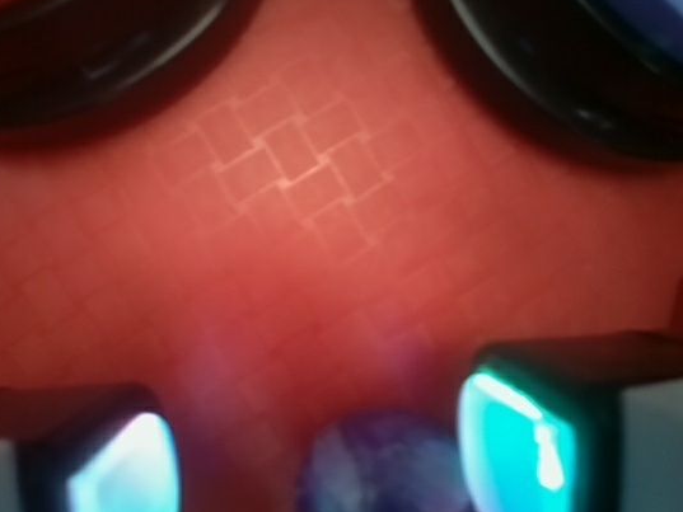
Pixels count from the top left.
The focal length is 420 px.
Is the separation between the point at (216, 367) and the camera under 0.04 metres? True or false? Answer: false
Can you tell if the point at (398, 161) is more than 0.1 metres away from the camera? True or false? Answer: false
What's the distance to the point at (492, 281) from the camera position? Roughly is fine. Use a full sentence. Answer: The distance from the camera to the point at (492, 281) comes out to 0.08 metres.
